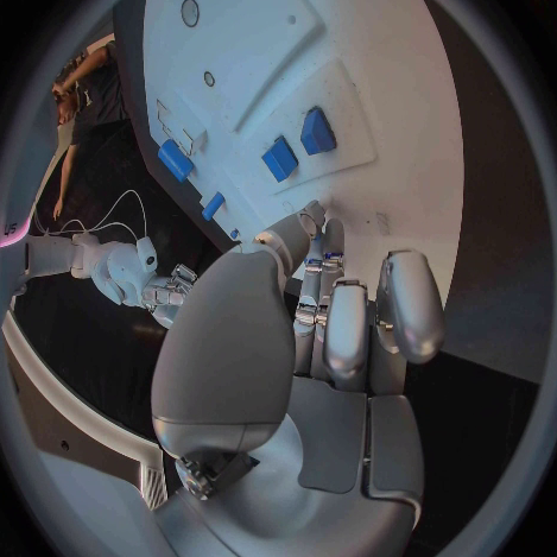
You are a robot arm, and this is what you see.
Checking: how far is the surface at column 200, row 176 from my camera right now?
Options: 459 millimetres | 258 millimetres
258 millimetres
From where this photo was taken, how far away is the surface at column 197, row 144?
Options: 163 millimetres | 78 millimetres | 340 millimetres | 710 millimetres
163 millimetres
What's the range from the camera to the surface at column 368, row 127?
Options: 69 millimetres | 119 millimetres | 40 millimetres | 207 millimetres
69 millimetres
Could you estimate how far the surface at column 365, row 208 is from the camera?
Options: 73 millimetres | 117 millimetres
117 millimetres
